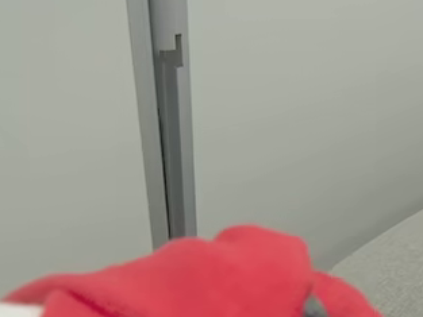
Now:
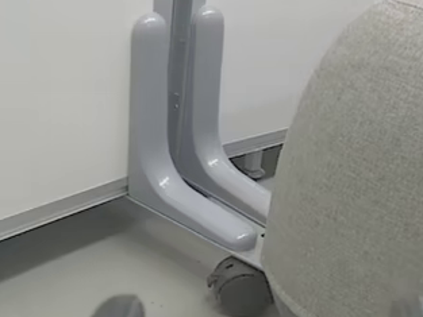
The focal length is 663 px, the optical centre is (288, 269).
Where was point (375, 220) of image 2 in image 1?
out of view
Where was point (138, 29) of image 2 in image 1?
hidden
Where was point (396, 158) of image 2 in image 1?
out of view
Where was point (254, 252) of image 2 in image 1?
out of view
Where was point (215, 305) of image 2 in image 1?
out of view
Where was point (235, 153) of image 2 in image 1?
out of view
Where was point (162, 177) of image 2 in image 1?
out of view
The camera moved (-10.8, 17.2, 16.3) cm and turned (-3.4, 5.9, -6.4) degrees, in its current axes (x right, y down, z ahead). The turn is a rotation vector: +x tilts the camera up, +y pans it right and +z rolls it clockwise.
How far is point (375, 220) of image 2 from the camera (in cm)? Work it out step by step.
Match in image 1: out of view, so can't triangulate
Estimated depth ≈ 40.0 cm
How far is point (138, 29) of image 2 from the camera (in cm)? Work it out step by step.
Match in image 1: hidden, so can't triangulate
Estimated depth ≈ 59.5 cm
